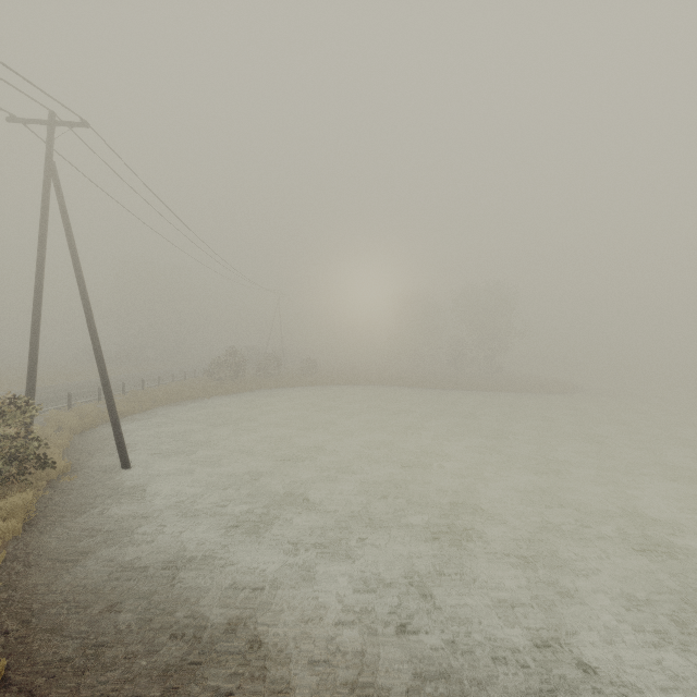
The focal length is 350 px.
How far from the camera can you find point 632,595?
7250 mm

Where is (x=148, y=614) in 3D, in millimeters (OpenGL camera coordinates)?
(-3425, -4563, -5973)

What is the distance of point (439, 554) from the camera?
8289 millimetres

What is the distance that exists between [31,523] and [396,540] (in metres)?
9.06

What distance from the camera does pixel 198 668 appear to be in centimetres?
504

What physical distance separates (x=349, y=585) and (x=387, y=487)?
5336 millimetres

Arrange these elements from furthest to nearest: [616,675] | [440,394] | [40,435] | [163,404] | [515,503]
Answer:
1. [440,394]
2. [163,404]
3. [40,435]
4. [515,503]
5. [616,675]

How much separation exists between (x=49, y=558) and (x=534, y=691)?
9.25m

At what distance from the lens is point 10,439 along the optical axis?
9.78 m

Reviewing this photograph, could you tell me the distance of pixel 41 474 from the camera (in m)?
10.8

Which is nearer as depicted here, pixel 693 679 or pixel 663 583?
pixel 693 679

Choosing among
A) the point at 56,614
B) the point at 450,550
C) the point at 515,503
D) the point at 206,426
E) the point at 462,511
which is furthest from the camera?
the point at 206,426

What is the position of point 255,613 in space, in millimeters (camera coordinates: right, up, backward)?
(-1639, -4667, -6133)

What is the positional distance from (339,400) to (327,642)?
24408 millimetres

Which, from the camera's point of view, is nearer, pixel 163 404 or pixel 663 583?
pixel 663 583

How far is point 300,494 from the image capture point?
36.7 feet

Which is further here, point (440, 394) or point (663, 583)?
point (440, 394)

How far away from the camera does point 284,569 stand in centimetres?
741

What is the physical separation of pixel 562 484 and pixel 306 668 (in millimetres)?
12060

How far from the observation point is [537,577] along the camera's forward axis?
7.65 meters

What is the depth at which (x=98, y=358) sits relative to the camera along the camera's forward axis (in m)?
12.3
